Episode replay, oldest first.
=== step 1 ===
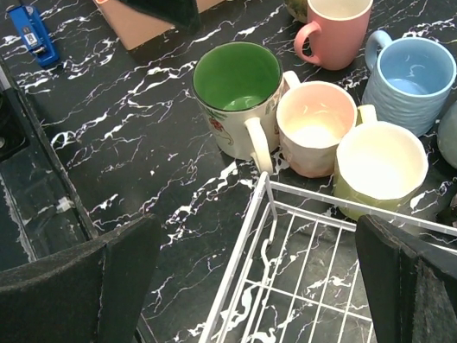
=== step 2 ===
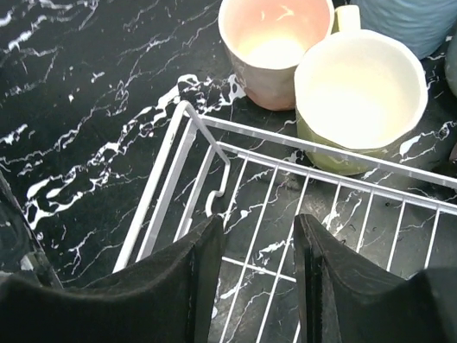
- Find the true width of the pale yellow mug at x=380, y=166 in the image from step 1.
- 8.3 cm
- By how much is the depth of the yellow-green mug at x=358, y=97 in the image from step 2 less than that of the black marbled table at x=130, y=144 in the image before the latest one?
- 26.1 cm
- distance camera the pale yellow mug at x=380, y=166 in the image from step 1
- 31.6 cm
